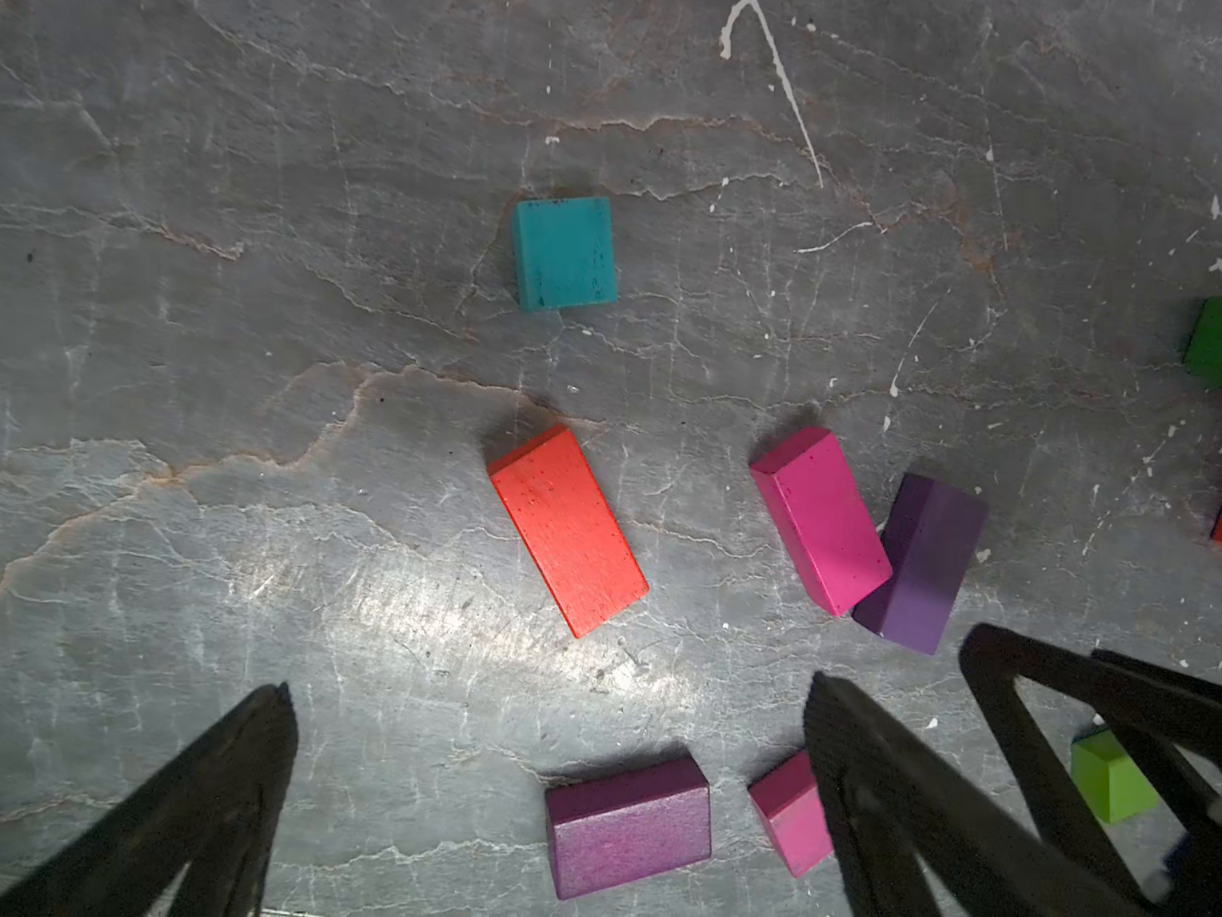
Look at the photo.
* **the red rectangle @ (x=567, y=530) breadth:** 29mm
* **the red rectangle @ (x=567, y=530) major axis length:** 62mm
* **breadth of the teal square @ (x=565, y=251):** 31mm
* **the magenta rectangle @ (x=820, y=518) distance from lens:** 194mm
